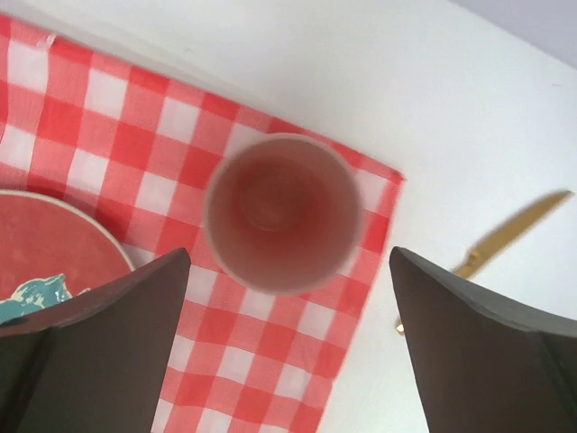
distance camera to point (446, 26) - 312 mm
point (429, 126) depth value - 319 mm
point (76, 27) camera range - 277 mm
